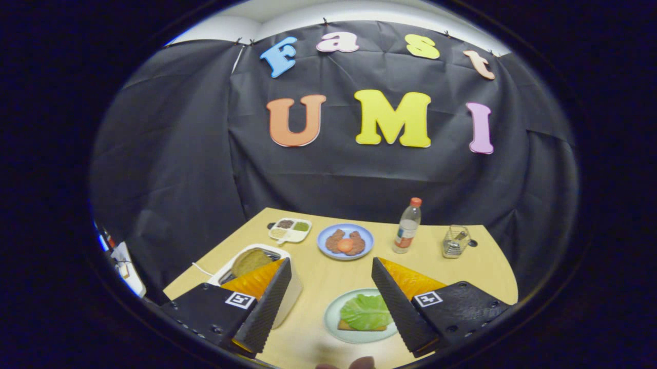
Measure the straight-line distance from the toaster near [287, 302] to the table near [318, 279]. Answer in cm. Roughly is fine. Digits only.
15
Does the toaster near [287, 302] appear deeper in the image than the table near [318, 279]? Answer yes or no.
No
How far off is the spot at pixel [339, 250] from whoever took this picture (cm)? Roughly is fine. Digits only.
52
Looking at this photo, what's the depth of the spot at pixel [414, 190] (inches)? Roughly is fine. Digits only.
29
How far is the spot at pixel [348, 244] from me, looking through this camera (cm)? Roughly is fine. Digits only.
54
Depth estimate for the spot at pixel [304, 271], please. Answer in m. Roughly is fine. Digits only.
0.44
